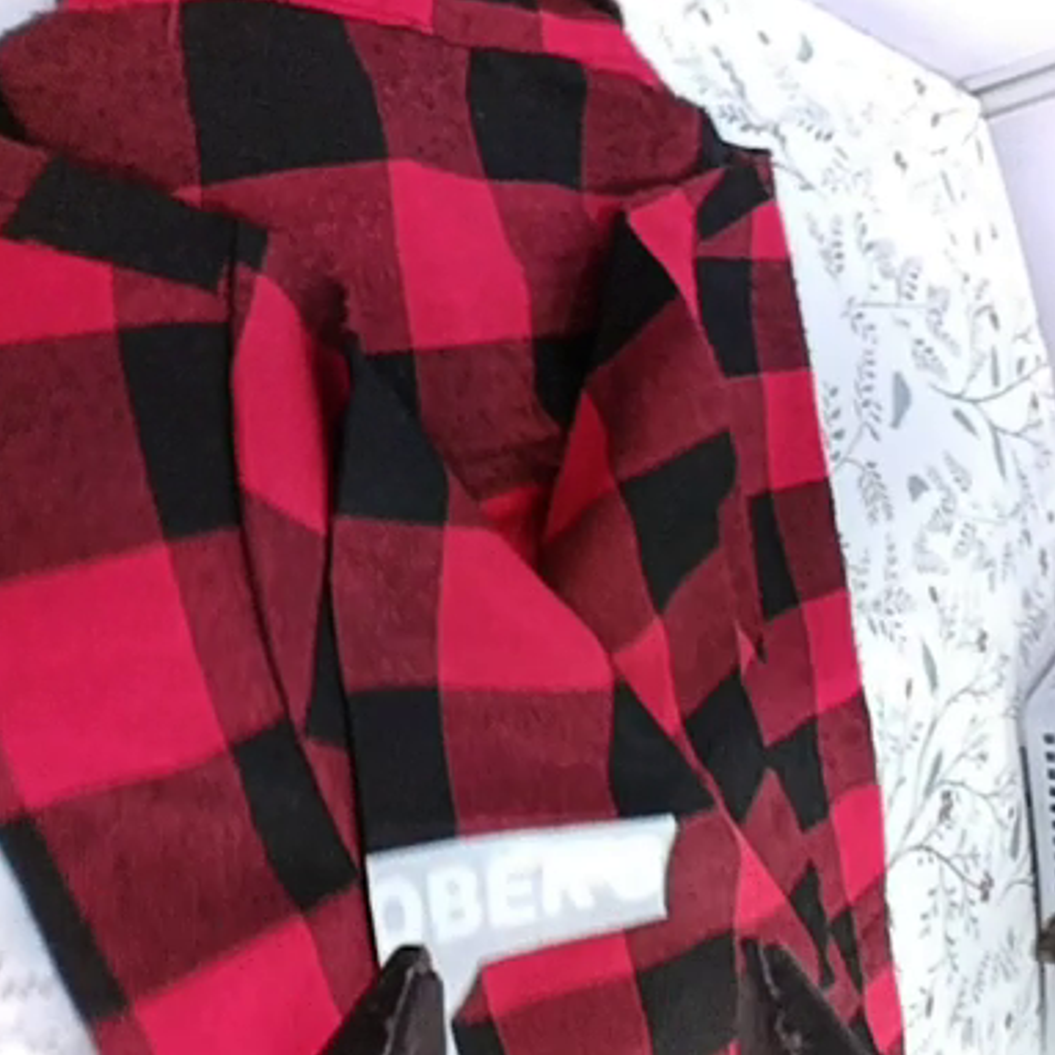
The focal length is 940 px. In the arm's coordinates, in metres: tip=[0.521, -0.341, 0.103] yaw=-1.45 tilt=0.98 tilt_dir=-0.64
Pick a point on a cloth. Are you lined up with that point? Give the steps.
Cloth: pixel (351, 422)
Where the gripper would land if lowered straight down: (245, 865)
Gap right in the image ≈ 0.013 m
Gap up in the image ≈ 0.082 m
Image right, in the arm's axes = (cos(yaw), sin(yaw)) = (cos(-1.45), sin(-1.45)) = (0.121, -0.993)
Image up, in the arm's axes = (-sin(yaw), cos(yaw)) = (0.993, 0.121)
Move = gap right × image right + gap up × image up = 0.013 × (0.121, -0.993) + 0.082 × (0.993, 0.121) = (0.083, -0.003) m
New position = tip + move = (0.521, -0.341) + (0.083, -0.003) = (0.604, -0.344) m
Length of the move = √(0.083² + (-0.003)²) = 0.083 m
Lined up (within 0.02 m)? 0.083 ≥ 0.02, so no
